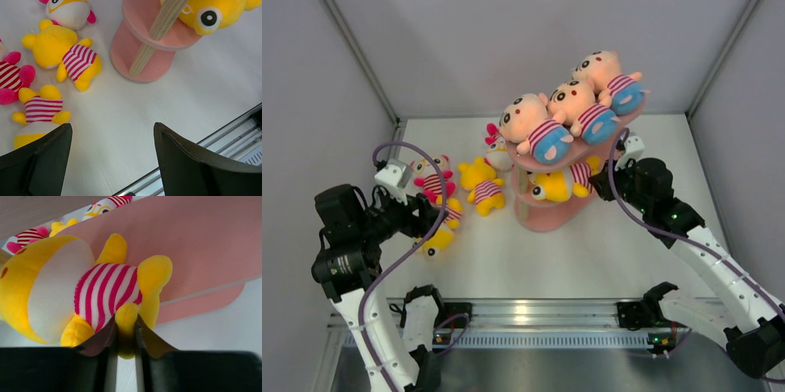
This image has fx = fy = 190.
fingertips to the small yellow striped doll at pixel [41, 111] along approach axis: 0.168 m
gripper tip distance to the base board at pixel [122, 53]: 0.397 m
the small yellow striped doll at pixel [41, 111] left/right of gripper: Left
